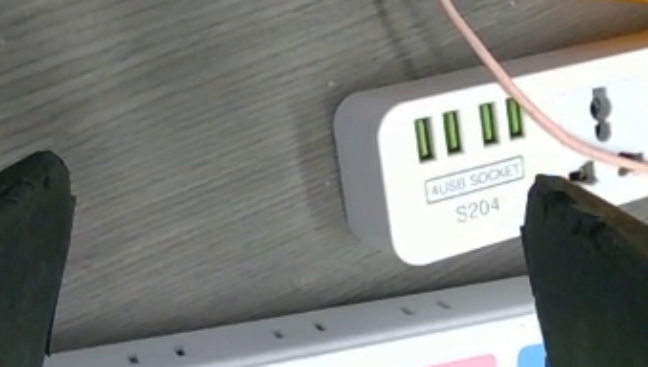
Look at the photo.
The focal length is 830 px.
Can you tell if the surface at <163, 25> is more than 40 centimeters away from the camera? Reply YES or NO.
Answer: NO
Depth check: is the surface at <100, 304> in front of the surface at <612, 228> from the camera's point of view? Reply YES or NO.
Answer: NO
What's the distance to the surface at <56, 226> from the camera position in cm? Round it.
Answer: 14 centimeters
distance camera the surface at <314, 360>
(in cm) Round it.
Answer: 24 centimeters
